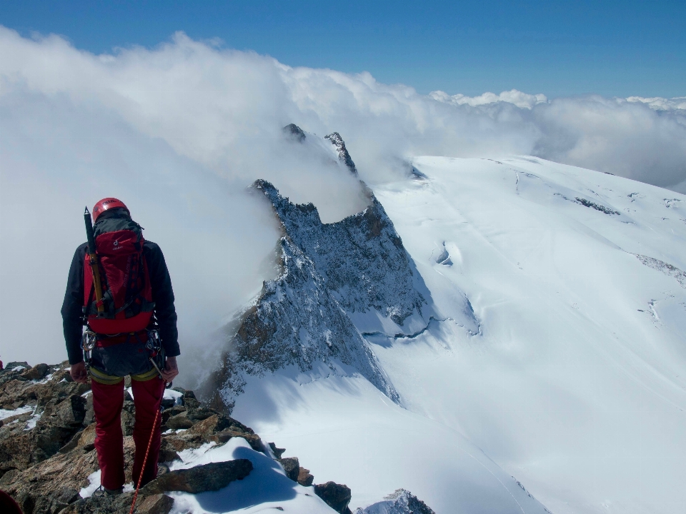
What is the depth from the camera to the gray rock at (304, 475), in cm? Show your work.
Edges: (307, 469), (304, 486)
Actual size parallel to the image plane ~ 24.4 cm
Size in the image = sqrt((307 - 304)**2 + (486 - 469)**2) = 17 px
Focal length ~ 440 px
Distance from the camera = focal length * actual size / size in the image = 440 * 24.4 / 17 = 631.5 cm
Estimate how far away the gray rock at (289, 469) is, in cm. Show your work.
Edges: (285, 457), (297, 481)
Actual size parallel to the image plane ~ 36.5 cm
Size in the image = sqrt((297 - 285)**2 + (481 - 457)**2) = 27 px
Distance from the camera = focal length * actual size / size in the image = 440 * 36.5 / 27 = 594.8 cm
